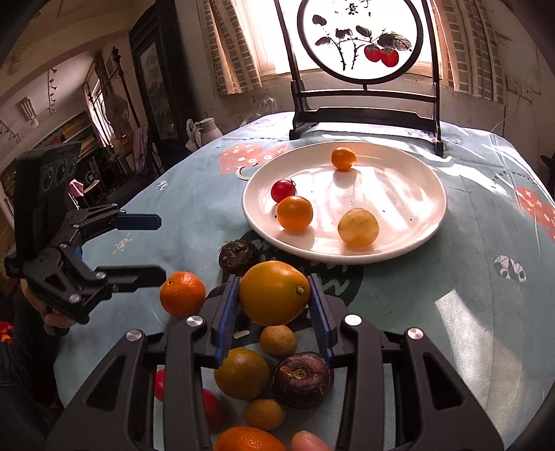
Suppose the dark wooden screen and the cherry tomato seen at (283, 190) were aligned directly in front of the lens, one behind the other. Which would hide the other, the cherry tomato seen at (283, 190) or the dark wooden screen?
A. the cherry tomato
B. the dark wooden screen

A. the cherry tomato

In standard image coordinates, is the x value of the dark wooden screen less than half the image width?
A. no
B. yes

A. no

In the camera's view, which way would the yellow-orange citrus fruit seen at (273, 292) need to slide to line up with the dark wooden screen: left or right?
A. right
B. left

A. right

In a coordinate system for this image where y increases upward, would the dark wooden screen get a higher y value than the yellow-orange citrus fruit seen at (273, 292)?
A. no
B. yes

B. yes

In the OpenGL convention, where the camera looks down the negative z axis, which object has a z value nearer to zero, the yellow-orange citrus fruit seen at (273, 292) or the dark wooden screen?
A. the yellow-orange citrus fruit
B. the dark wooden screen

A. the yellow-orange citrus fruit

